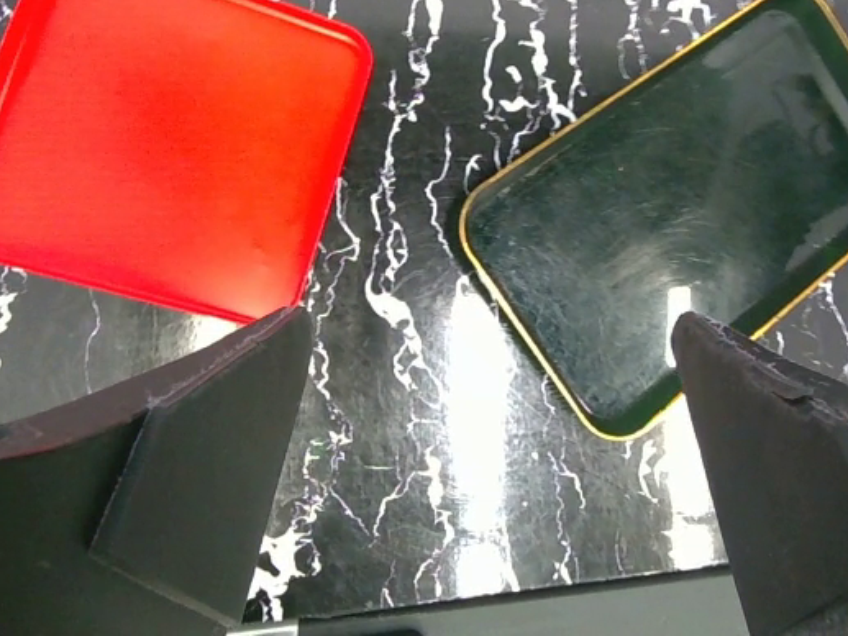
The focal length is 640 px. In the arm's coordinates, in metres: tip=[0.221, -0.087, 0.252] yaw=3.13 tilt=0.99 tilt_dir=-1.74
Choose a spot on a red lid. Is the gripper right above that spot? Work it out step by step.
Red lid: at (164, 118)
Spot straight below the gripper: (399, 321)
Offset right in the image ≈ -0.138 m
Offset up in the image ≈ 0.113 m
Image right, in the arm's axes = (cos(yaw), sin(yaw)) = (cos(3.13), sin(3.13)) = (-1.000, 0.012)
Image up, in the arm's axes = (-sin(yaw), cos(yaw)) = (-0.012, -1.000)
Move = offset right · image right + offset up · image up = -0.138 · (-1.000, 0.012) + 0.113 · (-0.012, -1.000) = (0.137, -0.115) m
Goal = tip + move = (0.221, -0.087) + (0.137, -0.115) = (0.358, -0.202) m
Distance to move = √(0.137² + (-0.115)²) = 0.179 m
Lined up (within 0.02 m)? 0.179 ≥ 0.02, so no
